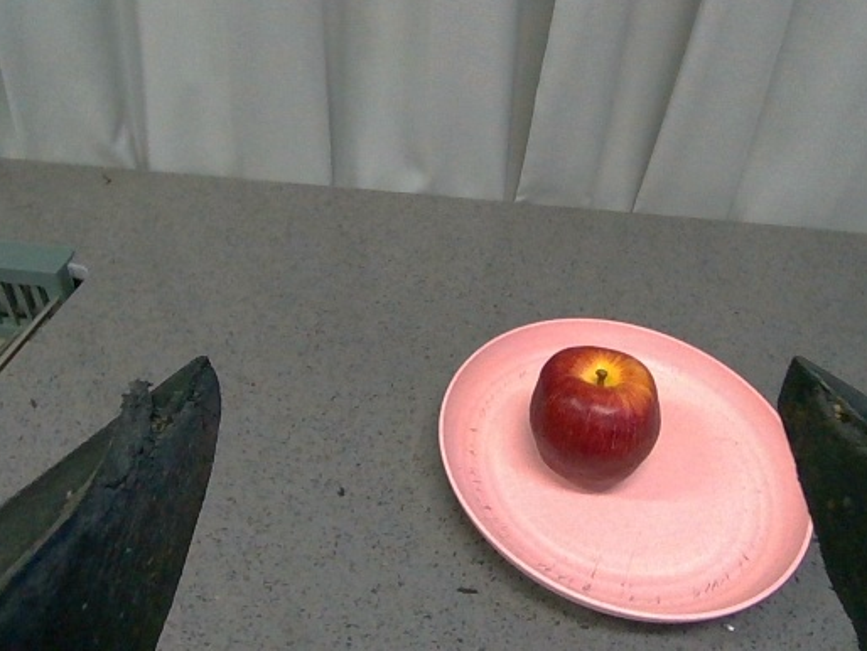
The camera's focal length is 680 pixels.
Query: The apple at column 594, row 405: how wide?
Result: Maybe 7.4 cm.
